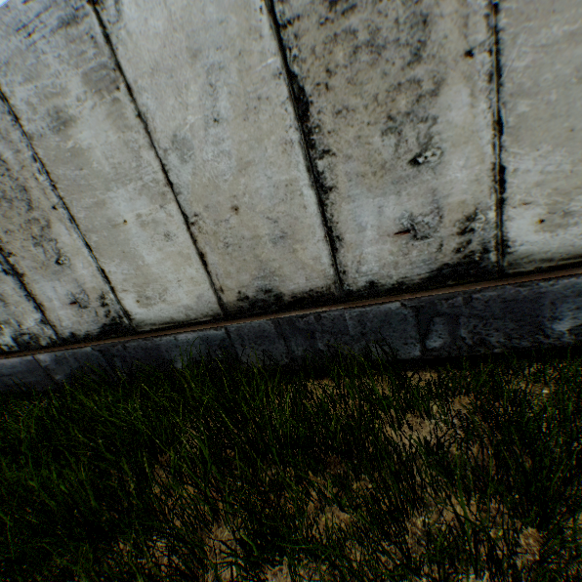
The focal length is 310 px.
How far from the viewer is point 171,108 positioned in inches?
96.8

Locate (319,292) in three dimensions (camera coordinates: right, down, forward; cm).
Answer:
(26, 1, 288)

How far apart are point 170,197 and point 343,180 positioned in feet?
5.00

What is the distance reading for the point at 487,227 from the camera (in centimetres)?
234

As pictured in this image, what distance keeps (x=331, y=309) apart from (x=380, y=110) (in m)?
1.59

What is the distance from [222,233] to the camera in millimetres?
2833

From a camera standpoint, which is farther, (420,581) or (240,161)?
(240,161)

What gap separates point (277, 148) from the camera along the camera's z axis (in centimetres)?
242

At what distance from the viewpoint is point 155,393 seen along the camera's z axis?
3.16m

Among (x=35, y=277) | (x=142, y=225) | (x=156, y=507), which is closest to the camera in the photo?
(x=156, y=507)

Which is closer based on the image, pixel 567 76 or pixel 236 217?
pixel 567 76

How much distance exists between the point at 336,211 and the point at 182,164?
1.35 m

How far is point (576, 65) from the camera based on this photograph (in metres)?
1.87

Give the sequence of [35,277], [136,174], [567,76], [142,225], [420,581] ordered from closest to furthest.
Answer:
[420,581] → [567,76] → [136,174] → [142,225] → [35,277]

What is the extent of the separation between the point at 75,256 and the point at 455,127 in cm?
369

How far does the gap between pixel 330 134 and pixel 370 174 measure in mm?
412

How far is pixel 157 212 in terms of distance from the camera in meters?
2.88

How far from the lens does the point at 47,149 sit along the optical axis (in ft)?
9.34

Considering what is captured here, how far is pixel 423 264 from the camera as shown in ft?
8.40

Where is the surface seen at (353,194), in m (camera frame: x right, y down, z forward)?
(0.49, -0.74, 2.44)

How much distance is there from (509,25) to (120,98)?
271 cm

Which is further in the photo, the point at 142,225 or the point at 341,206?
the point at 142,225

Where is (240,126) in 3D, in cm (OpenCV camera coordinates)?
(-39, -126, 241)
